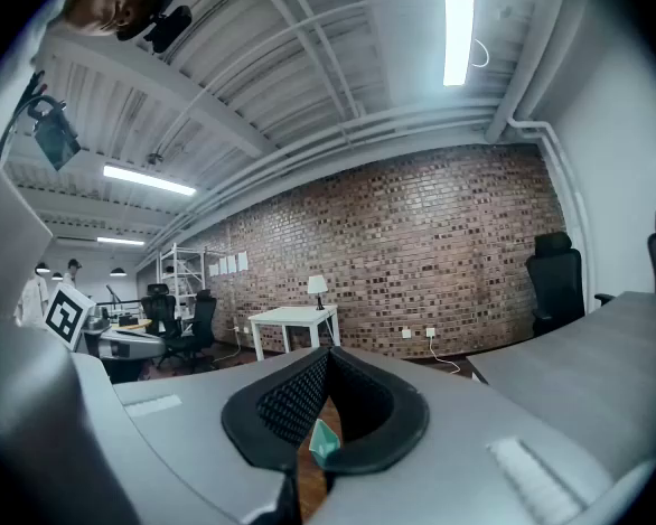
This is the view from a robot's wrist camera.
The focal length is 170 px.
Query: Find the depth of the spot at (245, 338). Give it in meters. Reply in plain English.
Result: The spot at (245, 338) is at a depth of 2.49 metres.
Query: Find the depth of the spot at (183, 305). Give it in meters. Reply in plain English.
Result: The spot at (183, 305) is at a depth of 2.94 metres.
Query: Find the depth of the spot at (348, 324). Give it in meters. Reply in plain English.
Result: The spot at (348, 324) is at a depth of 1.86 metres.
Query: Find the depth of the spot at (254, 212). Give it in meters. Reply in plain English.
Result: The spot at (254, 212) is at a depth of 2.48 metres.
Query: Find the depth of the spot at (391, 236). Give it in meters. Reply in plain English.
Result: The spot at (391, 236) is at a depth of 1.72 metres.
